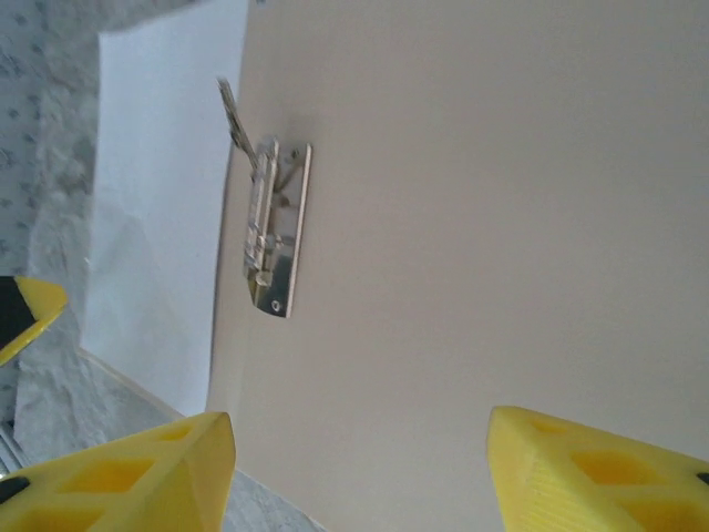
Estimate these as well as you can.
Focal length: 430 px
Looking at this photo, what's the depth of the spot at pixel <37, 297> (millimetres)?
306 mm

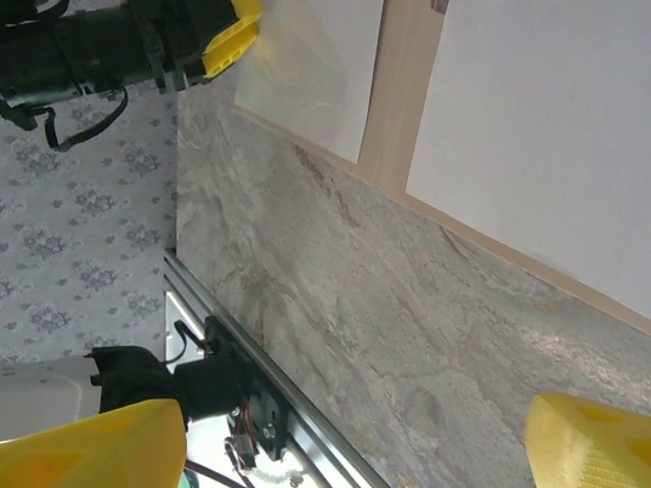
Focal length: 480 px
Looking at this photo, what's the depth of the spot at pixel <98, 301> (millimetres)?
733 mm

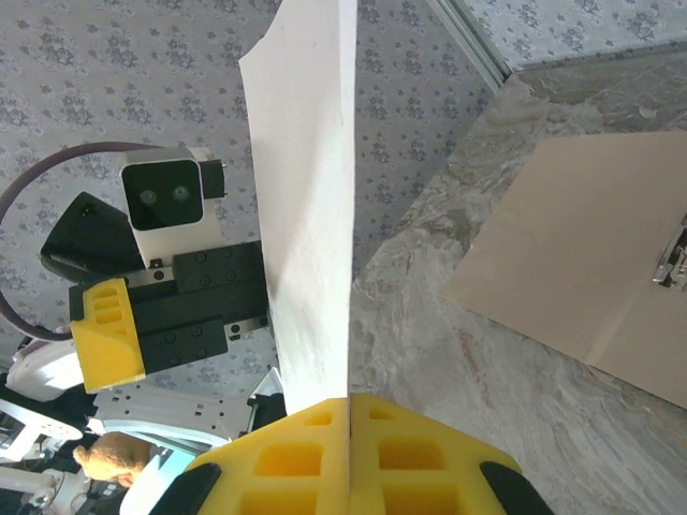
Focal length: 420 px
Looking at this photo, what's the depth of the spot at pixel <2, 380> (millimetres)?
463 mm

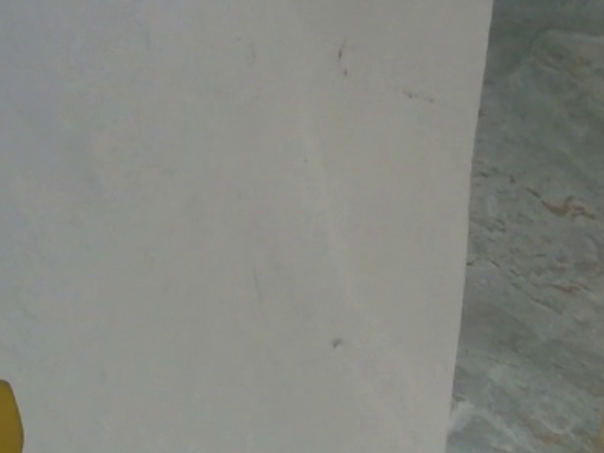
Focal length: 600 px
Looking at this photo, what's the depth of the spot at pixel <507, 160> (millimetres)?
122 mm

